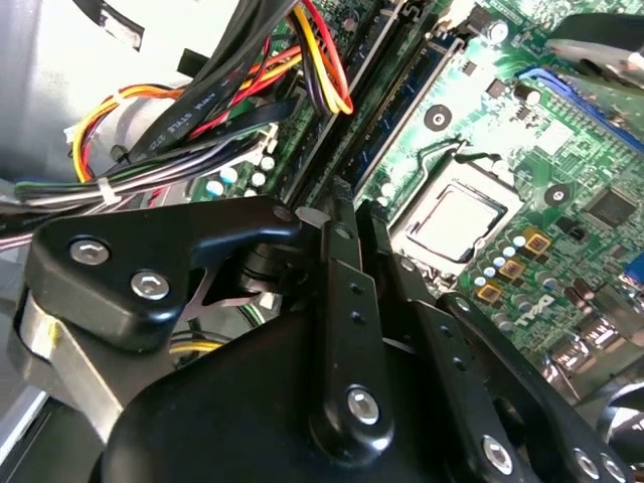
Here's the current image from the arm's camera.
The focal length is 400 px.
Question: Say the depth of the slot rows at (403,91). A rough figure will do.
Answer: approx. 0.16 m

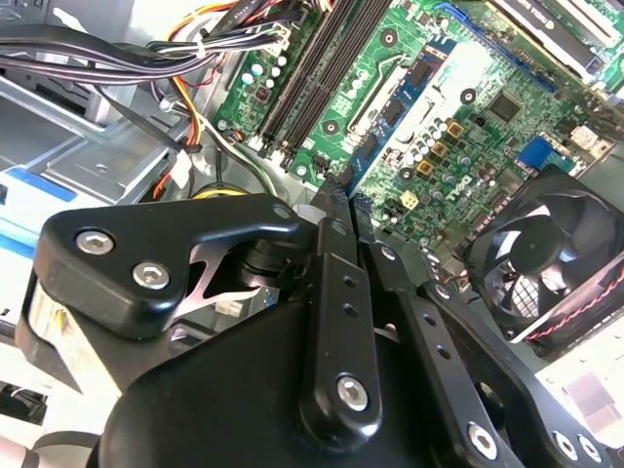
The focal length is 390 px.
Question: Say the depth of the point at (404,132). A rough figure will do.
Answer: approx. 0.30 m

